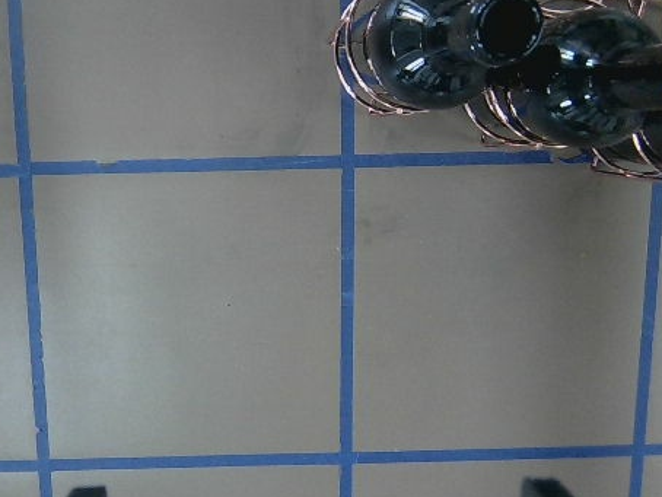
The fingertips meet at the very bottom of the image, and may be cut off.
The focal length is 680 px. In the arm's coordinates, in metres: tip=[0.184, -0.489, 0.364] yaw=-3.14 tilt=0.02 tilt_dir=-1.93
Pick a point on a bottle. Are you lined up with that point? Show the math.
Bottle: pixel (598, 72)
Spot straight below the gripper: (273, 278)
Error right in the image ≈ 0.153 m
Error up in the image ≈ 0.123 m
Image right, in the arm's axes = (cos(yaw), sin(yaw)) = (cos(-3.14), sin(-3.14)) = (-1.000, -0.002)
Image up, in the arm's axes = (-sin(yaw), cos(yaw)) = (0.002, -1.000)
Move = error right * image right + error up * image up = 0.153 * (-1.000, -0.002) + 0.123 * (0.002, -1.000) = (-0.153, -0.123) m
Target = tip + move = (0.184, -0.489) + (-0.153, -0.123) = (0.031, -0.612) m
Distance to move = sqrt((-0.153)^2 + (-0.123)^2) = 0.196 m
Lined up (within 0.02 m)? 0.196 >= 0.02, so no
